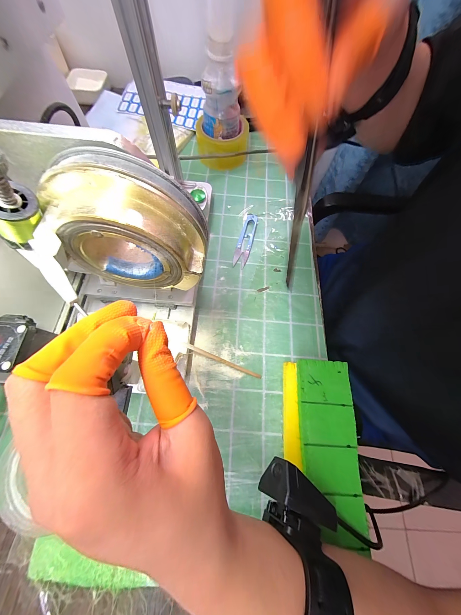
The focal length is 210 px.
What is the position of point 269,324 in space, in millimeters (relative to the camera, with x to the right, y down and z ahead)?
(57, 25, 309)

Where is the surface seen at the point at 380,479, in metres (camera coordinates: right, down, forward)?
(0.201, 0.230, 0.283)

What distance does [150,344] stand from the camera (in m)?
0.117

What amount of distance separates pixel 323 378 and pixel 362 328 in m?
0.088

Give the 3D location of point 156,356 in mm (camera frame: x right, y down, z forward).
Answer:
(-41, 27, 116)

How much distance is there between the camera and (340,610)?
128 millimetres

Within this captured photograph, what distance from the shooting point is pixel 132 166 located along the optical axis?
0.429 ft

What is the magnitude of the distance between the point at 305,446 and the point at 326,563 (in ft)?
0.301

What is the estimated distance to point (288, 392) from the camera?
0.265 metres

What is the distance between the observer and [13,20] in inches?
6.82

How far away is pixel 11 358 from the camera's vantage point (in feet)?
0.580

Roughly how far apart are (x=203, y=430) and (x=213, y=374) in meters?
0.171

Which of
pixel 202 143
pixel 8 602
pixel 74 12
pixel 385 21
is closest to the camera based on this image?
pixel 385 21

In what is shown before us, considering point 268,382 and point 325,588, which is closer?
point 325,588

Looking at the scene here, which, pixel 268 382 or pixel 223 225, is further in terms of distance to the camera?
pixel 223 225

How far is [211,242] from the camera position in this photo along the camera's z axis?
1.172ft

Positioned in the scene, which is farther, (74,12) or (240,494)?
(74,12)

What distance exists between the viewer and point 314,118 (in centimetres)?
10.6

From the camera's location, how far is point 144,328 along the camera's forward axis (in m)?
0.116

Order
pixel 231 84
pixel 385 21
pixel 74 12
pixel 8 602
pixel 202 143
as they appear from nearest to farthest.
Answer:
pixel 385 21 → pixel 8 602 → pixel 231 84 → pixel 202 143 → pixel 74 12

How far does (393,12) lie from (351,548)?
1.309ft

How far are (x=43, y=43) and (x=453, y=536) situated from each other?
3.097ft

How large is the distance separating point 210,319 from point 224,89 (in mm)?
350
